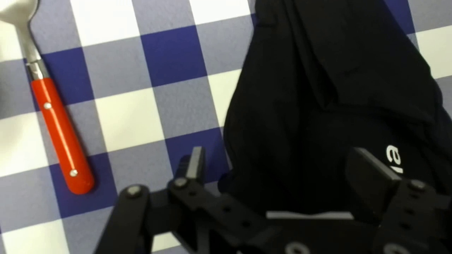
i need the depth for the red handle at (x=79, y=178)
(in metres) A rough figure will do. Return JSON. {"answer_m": 0.18}
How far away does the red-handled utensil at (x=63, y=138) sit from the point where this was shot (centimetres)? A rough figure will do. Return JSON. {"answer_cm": 18}
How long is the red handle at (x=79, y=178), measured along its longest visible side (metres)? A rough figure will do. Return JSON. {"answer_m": 0.08}
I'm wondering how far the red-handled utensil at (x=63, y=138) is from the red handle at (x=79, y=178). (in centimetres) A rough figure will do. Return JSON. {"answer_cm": 3}
